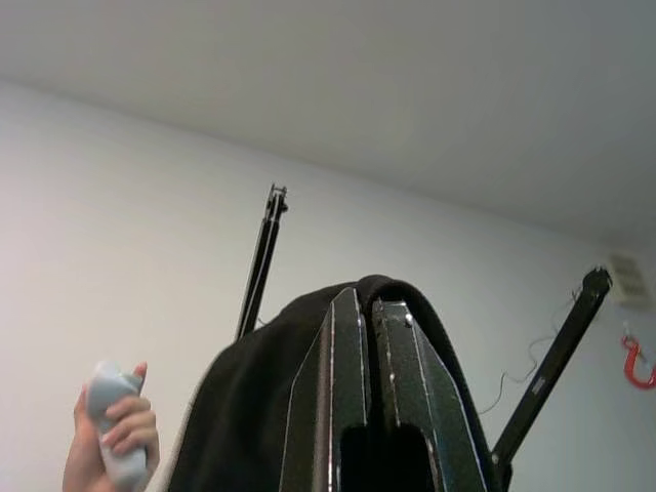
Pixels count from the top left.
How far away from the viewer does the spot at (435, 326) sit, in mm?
97mm

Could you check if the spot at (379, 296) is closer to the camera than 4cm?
nope

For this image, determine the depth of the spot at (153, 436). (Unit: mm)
447mm

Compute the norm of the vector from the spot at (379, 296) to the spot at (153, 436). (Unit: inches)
18in

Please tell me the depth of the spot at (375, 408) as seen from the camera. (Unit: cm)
7cm

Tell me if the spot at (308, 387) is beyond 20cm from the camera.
nope

